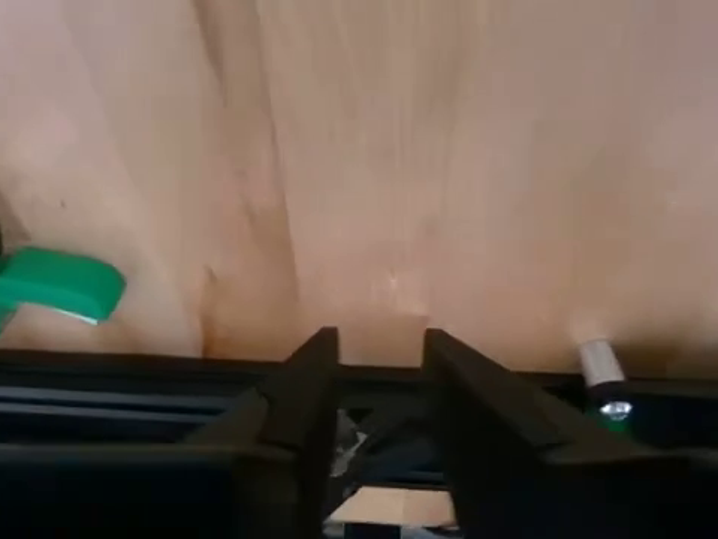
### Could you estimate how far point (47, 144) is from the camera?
13.9 centimetres

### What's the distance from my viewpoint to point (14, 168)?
14.5 centimetres

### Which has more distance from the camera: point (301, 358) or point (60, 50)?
point (60, 50)

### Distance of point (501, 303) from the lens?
17.2 centimetres

